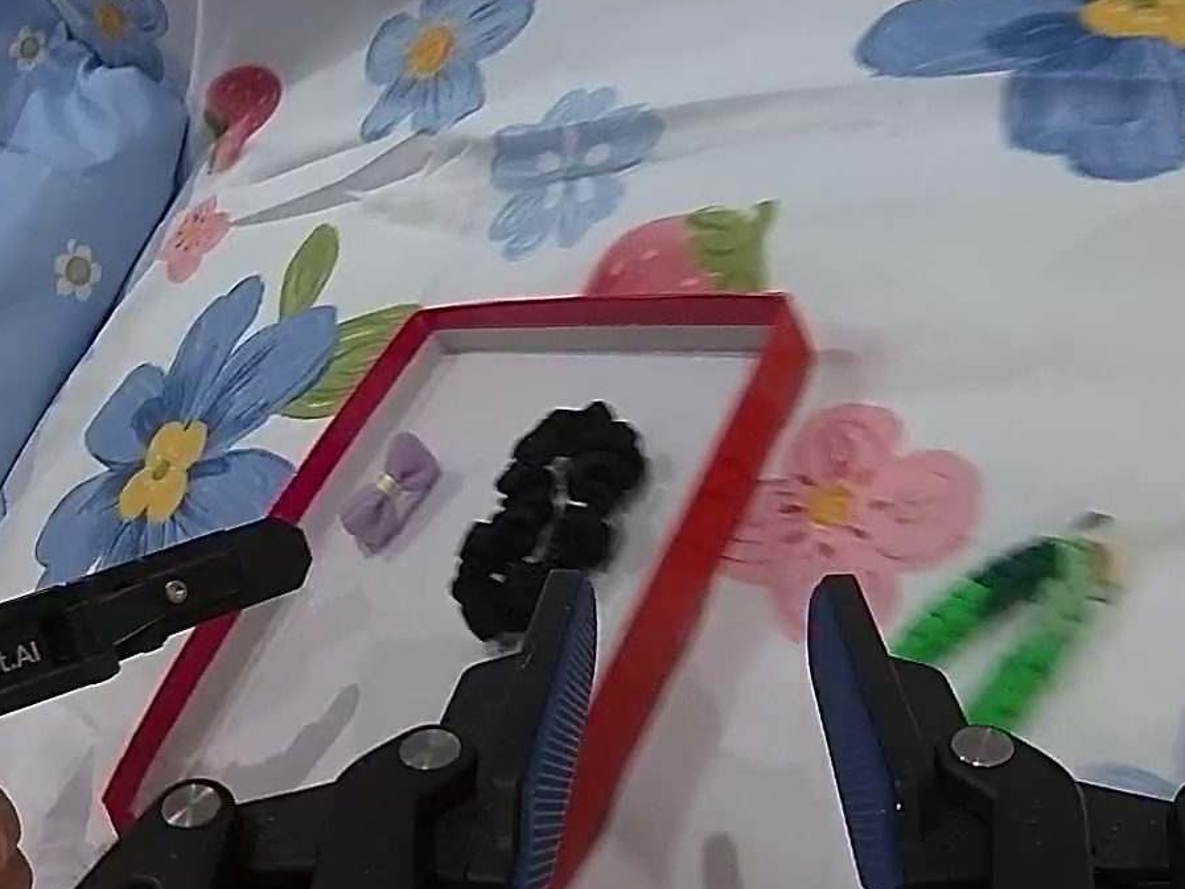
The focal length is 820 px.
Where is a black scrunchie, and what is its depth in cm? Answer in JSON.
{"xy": [580, 465], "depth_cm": 26.9}
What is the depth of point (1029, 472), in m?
0.22
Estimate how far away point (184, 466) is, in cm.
41.7
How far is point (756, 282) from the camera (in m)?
0.31
